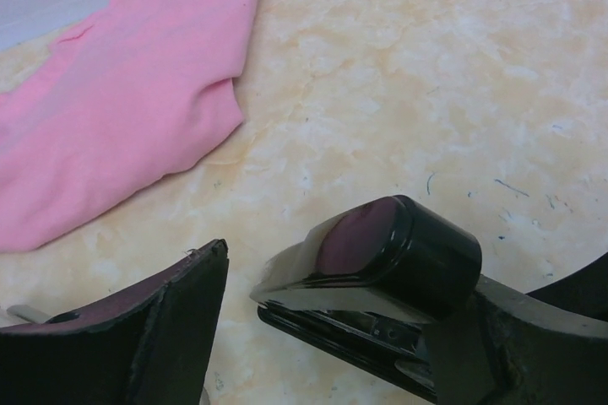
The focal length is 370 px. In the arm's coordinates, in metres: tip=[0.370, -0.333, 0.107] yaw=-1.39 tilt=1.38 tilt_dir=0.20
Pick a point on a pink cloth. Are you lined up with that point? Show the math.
Pink cloth: pixel (122, 110)
Where the gripper would land, going straight down: (319, 249)
Error right in the image ≈ -0.143 m
Error up in the image ≈ 0.124 m
Image right, in the arm's axes = (cos(yaw), sin(yaw)) = (cos(-1.39), sin(-1.39)) = (0.180, -0.984)
Image up, in the arm's axes = (-sin(yaw), cos(yaw)) = (0.984, 0.180)
Move = error right * image right + error up * image up = -0.143 * (0.180, -0.984) + 0.124 * (0.984, 0.180) = (0.096, 0.163) m
Target = tip + move = (0.370, -0.333) + (0.096, 0.163) = (0.466, -0.170) m
Length of the move = sqrt(0.096^2 + 0.163^2) = 0.189 m
Lined up (within 0.02 m)? 0.189 >= 0.02, so no
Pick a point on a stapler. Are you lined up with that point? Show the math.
Stapler: pixel (377, 290)
Where the gripper would land, going straight down: (319, 249)
Error right in the image ≈ 0.021 m
Error up in the image ≈ -0.031 m
Image right, in the arm's axes = (cos(yaw), sin(yaw)) = (cos(-1.39), sin(-1.39)) = (0.180, -0.984)
Image up, in the arm's axes = (-sin(yaw), cos(yaw)) = (0.984, 0.180)
Move = error right * image right + error up * image up = 0.021 * (0.180, -0.984) + (-0.031) * (0.984, 0.180) = (-0.027, -0.026) m
Target = tip + move = (0.370, -0.333) + (-0.027, -0.026) = (0.343, -0.359) m
Length of the move = sqrt((-0.027)^2 + (-0.026)^2) = 0.037 m
Lined up (within 0.02 m)? 0.037 >= 0.02, so no
